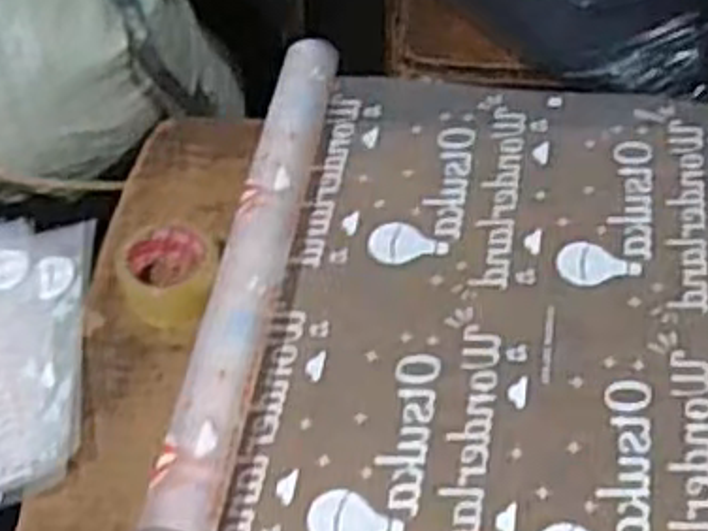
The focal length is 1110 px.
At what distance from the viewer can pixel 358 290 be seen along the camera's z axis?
3.468 feet

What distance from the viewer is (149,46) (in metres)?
1.13

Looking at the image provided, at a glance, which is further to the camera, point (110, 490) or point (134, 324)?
point (134, 324)

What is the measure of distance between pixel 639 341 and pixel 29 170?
2.102 feet

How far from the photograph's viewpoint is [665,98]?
1.20 m

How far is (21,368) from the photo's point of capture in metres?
1.02

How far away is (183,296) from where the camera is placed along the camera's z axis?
103.3 cm

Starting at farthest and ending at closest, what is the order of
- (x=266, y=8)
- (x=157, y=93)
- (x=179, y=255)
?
1. (x=266, y=8)
2. (x=157, y=93)
3. (x=179, y=255)

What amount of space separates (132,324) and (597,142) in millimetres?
511

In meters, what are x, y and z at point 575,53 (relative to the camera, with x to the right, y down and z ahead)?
(0.239, -0.229, 1.203)

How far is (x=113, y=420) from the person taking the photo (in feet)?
3.16

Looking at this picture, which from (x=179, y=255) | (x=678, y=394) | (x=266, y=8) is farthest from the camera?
(x=266, y=8)

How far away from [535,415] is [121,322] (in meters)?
0.39

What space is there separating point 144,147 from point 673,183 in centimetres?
56.1

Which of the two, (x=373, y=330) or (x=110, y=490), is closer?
(x=110, y=490)

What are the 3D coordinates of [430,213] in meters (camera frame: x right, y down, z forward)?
(0.076, -0.052, 1.112)

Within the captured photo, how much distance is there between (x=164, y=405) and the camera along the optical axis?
3.150ft

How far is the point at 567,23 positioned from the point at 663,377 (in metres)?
0.41

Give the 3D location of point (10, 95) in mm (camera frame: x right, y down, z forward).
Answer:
(-340, -168, 1085)

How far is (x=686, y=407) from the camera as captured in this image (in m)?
0.96

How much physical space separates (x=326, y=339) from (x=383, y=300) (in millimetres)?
68

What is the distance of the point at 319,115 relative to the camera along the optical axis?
1.16 m
